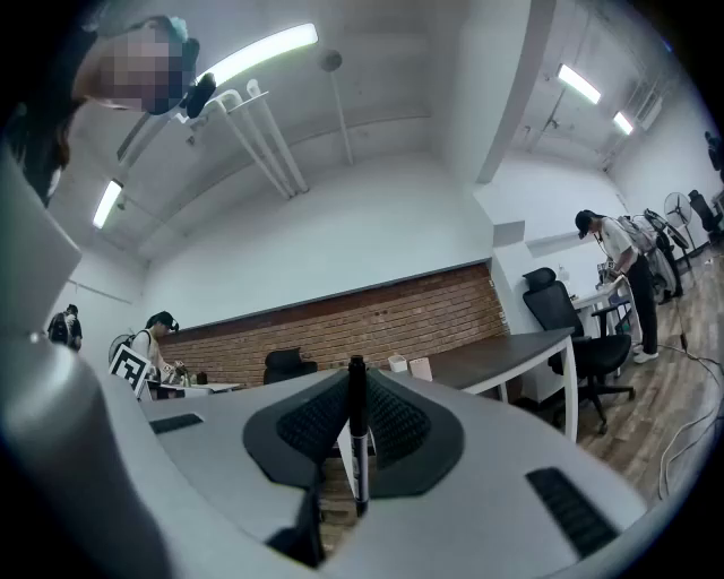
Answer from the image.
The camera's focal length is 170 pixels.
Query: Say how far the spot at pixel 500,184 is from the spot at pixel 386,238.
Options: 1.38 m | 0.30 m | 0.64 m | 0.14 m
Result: 1.38 m
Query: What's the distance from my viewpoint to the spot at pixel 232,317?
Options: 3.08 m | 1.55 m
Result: 1.55 m
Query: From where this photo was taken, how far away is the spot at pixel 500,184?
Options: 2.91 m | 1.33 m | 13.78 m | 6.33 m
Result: 1.33 m
